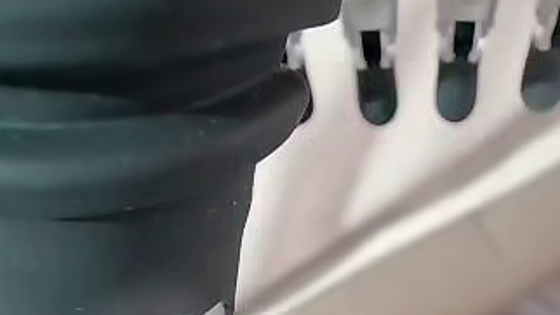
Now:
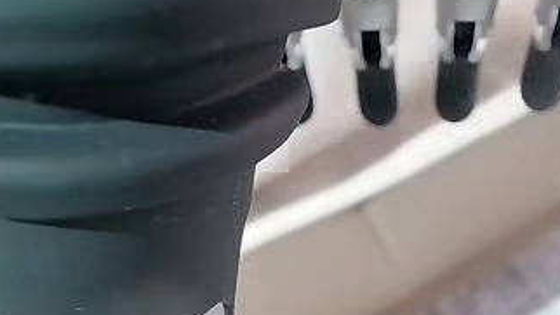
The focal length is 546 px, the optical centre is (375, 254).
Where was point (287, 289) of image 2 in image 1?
[414, 290]
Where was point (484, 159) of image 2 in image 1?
out of view
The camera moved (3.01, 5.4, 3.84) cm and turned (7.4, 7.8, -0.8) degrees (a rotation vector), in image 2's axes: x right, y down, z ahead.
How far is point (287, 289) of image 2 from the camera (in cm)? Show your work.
Match in image 1: (414, 290)
Lens distortion: small
Without the rotation = (414, 290) rotated by (-7.4, -7.8, 0.8) degrees = (338, 362)
Disparity in y = 362 - 289 = 73 px
Pixels from centre = 362 - 254 = 108 px
Depth = (focal length * move down - pixels from centre * move ahead) / disparity = (546 * 5.4 - 108 * 3.84) / 73 = (2948.4 - 414.72) / 73 = 2533.68 / 73 = 34.7 cm
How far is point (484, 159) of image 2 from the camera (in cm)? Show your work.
Match in image 1: out of view, so can't triangulate
Estimated depth ≈ 38.7 cm
